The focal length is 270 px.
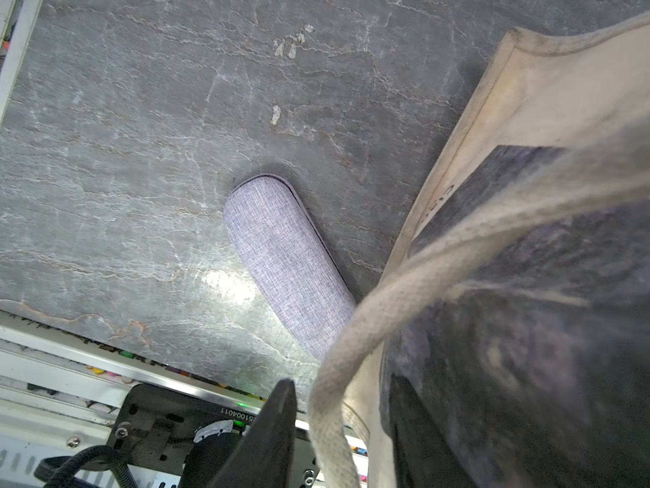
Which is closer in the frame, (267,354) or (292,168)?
(292,168)

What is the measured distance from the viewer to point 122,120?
21.6 centimetres

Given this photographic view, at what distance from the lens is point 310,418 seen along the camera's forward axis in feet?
0.255

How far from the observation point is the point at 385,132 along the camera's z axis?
241mm

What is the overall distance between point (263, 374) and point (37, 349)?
7.52 inches

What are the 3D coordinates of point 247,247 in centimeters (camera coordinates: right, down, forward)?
(-6.1, 0.2, 22.0)

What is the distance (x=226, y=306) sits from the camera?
10.00 inches

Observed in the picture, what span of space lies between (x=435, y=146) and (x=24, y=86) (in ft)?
1.058

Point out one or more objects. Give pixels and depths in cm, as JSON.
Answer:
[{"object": "lilac case", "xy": [284, 261], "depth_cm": 22.2}]

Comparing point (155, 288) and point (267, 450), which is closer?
point (267, 450)

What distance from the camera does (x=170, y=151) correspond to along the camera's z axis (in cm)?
22.4

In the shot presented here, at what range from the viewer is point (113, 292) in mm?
240

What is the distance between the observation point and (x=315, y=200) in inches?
9.67

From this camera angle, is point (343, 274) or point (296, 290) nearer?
point (296, 290)

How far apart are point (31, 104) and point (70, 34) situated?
5.5 centimetres

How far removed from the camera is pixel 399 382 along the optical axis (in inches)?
3.57

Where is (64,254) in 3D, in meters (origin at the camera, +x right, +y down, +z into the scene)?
(-0.208, 0.008, 0.230)

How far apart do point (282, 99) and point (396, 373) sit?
20.8cm
